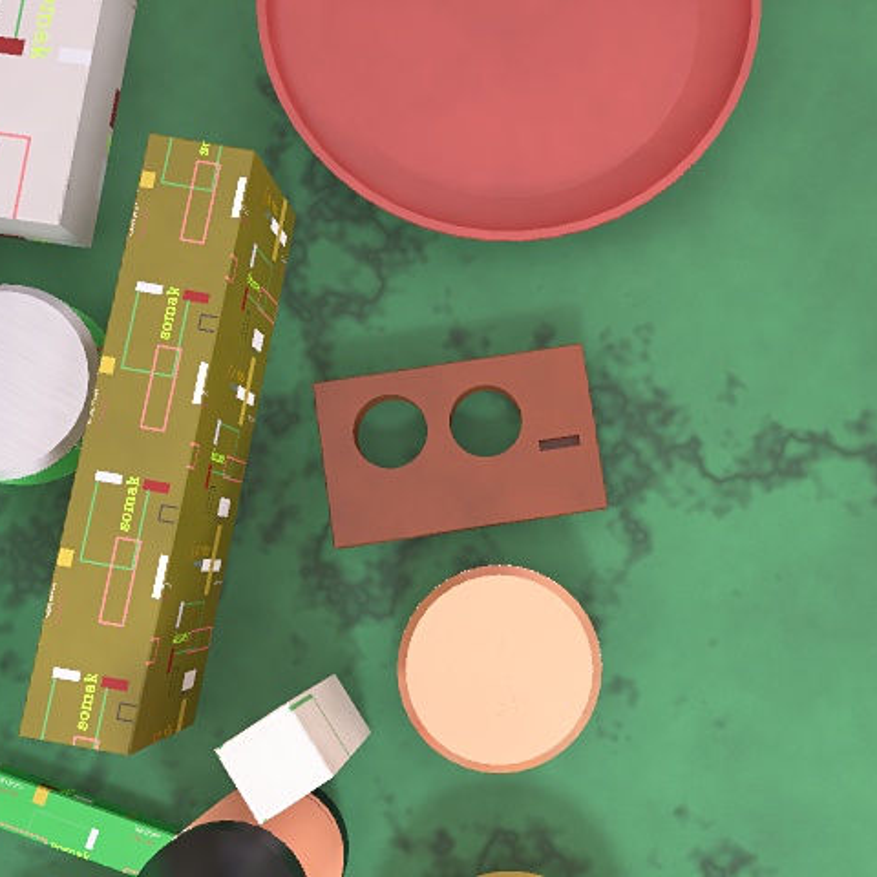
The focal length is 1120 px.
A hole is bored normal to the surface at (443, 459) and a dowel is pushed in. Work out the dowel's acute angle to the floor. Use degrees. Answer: roughly 90°
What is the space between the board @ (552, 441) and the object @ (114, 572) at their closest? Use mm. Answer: roughly 26 mm
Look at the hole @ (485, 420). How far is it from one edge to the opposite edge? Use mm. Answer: roughly 32 mm
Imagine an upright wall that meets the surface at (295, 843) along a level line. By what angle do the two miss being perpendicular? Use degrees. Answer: roughly 90°
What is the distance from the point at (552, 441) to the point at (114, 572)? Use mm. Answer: roughly 191 mm
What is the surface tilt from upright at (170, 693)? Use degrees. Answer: roughly 0°
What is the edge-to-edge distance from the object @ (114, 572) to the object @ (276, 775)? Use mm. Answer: roughly 35 mm
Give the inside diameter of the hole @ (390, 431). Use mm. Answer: roughly 33 mm
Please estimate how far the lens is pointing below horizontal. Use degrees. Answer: roughly 82°
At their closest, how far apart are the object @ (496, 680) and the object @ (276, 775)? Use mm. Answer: roughly 22 mm
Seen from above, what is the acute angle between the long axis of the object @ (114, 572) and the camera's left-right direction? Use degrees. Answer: roughly 80°
